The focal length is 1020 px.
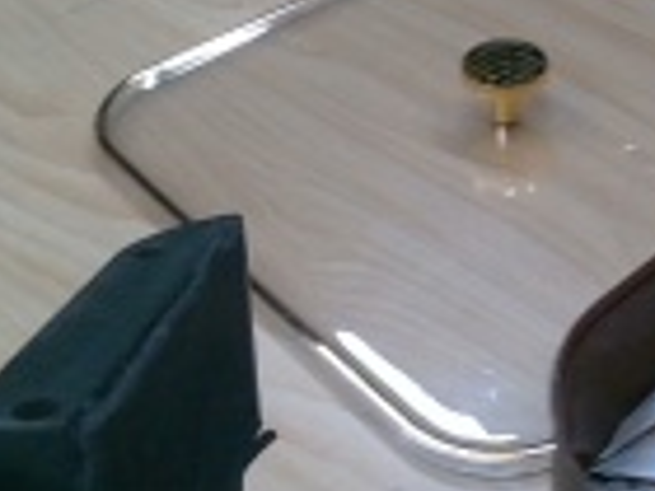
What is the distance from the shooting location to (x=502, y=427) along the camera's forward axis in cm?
29.2

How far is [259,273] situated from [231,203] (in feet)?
0.13

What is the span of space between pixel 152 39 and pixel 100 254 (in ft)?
0.44

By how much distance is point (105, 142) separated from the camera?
1.313ft

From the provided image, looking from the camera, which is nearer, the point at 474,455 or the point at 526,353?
the point at 474,455

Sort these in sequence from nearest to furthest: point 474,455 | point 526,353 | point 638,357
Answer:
point 638,357 → point 474,455 → point 526,353

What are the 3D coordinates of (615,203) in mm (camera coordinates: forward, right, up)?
(351, 102, 15)

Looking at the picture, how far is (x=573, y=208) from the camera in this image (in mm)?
351

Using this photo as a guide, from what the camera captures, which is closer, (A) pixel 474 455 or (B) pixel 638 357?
(B) pixel 638 357

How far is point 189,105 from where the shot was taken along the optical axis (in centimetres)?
42.4

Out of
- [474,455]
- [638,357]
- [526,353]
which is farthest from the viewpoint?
[526,353]

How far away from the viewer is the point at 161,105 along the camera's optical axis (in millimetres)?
427

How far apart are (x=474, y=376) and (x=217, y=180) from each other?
133 mm

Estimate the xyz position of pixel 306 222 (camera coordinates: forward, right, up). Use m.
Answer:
(0.365, -0.006, 0.008)

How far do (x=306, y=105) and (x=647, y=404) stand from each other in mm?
210

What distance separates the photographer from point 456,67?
42.2 centimetres

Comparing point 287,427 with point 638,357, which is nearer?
point 638,357

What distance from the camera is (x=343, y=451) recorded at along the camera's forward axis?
294 millimetres

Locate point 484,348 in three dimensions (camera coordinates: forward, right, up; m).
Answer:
(0.313, 0.049, -0.032)

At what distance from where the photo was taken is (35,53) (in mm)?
468

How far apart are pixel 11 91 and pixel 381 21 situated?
0.16m

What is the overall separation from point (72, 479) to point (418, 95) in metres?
0.35

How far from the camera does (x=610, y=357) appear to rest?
0.24 meters
